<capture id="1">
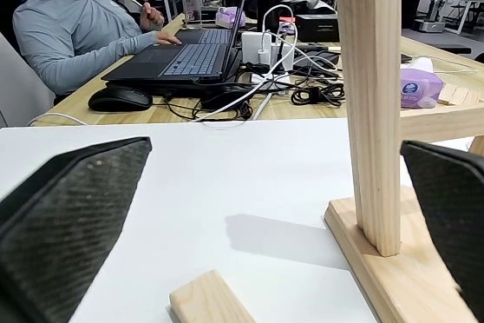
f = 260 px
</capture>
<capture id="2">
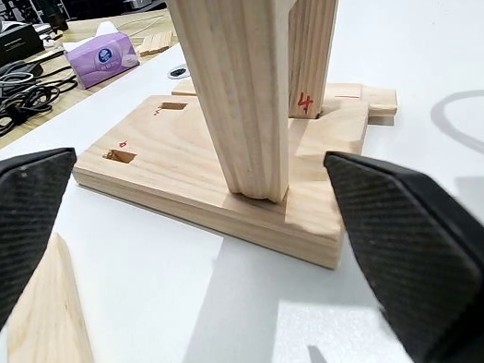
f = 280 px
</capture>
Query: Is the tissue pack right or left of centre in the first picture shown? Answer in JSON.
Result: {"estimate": "right"}
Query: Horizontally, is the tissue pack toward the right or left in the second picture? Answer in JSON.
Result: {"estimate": "left"}
